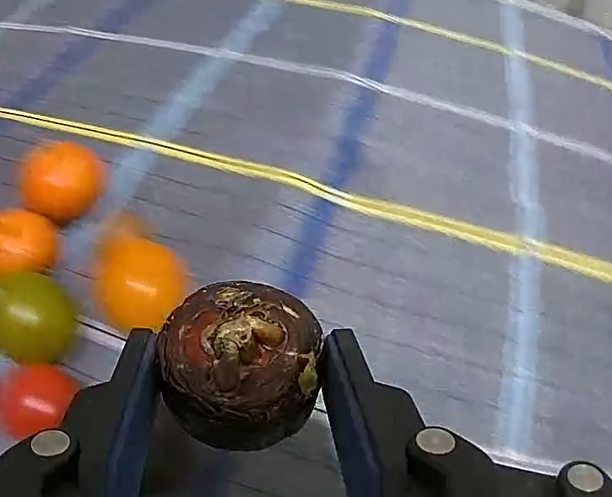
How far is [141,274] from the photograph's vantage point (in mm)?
182

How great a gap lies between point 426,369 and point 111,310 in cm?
12.4

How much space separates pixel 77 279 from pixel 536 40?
0.406 metres

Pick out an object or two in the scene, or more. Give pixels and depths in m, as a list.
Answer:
- green tomato (31, 316): 0.166 m
- dark brown round fruit (239, 378): 0.104 m

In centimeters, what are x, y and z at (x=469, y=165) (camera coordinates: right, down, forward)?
(9.3, -4.5, 27.9)

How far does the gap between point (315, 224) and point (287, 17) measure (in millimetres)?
217

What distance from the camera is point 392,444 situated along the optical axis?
8.2 centimetres

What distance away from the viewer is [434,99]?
31.9cm

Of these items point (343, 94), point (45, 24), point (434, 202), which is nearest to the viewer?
point (434, 202)

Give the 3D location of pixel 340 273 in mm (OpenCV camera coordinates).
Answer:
(15, 11, 226)

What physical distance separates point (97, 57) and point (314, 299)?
0.242 m

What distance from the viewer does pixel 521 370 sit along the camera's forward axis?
202mm

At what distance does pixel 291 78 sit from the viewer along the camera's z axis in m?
0.320

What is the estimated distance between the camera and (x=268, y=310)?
11.2 cm

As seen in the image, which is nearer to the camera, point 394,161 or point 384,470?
point 384,470

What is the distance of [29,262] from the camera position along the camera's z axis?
0.191m

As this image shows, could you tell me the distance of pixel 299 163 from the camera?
0.268 m

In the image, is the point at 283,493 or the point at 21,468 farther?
the point at 283,493
